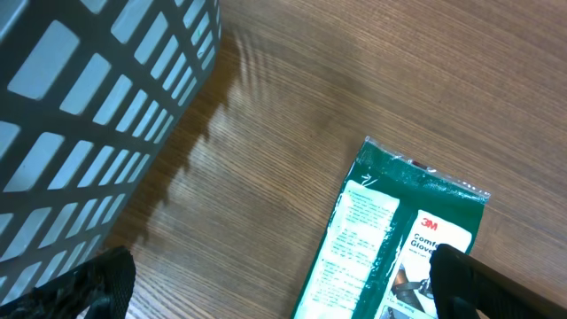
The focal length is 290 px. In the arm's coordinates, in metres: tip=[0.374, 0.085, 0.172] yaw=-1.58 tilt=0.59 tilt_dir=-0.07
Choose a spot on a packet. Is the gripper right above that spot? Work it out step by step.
Packet: pixel (408, 209)
Where the gripper would land: (276, 221)
Error right in the image ≈ 0.124 m
Error up in the image ≈ 0.012 m
Image right, in the arm's axes = (cos(yaw), sin(yaw)) = (cos(-1.58), sin(-1.58)) = (-0.009, -1.000)
Image up, in the arm's axes = (-sin(yaw), cos(yaw)) = (1.000, -0.009)
Move = error right × image right + error up × image up = 0.124 × (-0.009, -1.000) + 0.012 × (1.000, -0.009) = (0.011, -0.124) m
Goal = tip + move = (0.374, 0.085) + (0.011, -0.124) = (0.385, -0.039) m
Length of the move = √(0.011² + (-0.124)²) = 0.124 m
Lined up (within 0.02 m)? 0.124 ≥ 0.02, so no
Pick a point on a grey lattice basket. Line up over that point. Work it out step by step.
Grey lattice basket: pixel (107, 60)
Where the gripper would land: (276, 221)
Error right in the image ≈ -0.075 m
Error up in the image ≈ 0.078 m
Image right, in the arm's axes = (cos(yaw), sin(yaw)) = (cos(-1.58), sin(-1.58)) = (-0.009, -1.000)
Image up, in the arm's axes = (-sin(yaw), cos(yaw)) = (1.000, -0.009)
Move = error right × image right + error up × image up = -0.075 × (-0.009, -1.000) + 0.078 × (1.000, -0.009) = (0.079, 0.074) m
Goal = tip + move = (0.374, 0.085) + (0.079, 0.074) = (0.453, 0.159) m
Length of the move = √(0.079² + 0.074²) = 0.108 m
Lined up to begin with (within 0.02 m)? 0.108 ≥ 0.02, so no
